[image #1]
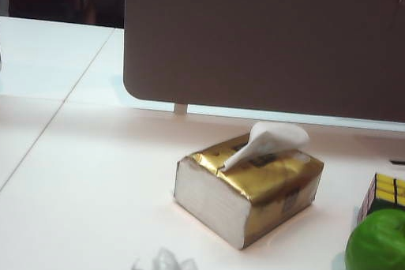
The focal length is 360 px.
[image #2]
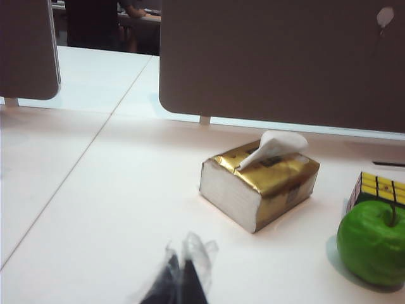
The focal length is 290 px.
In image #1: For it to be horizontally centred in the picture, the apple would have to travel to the left.
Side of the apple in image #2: right.
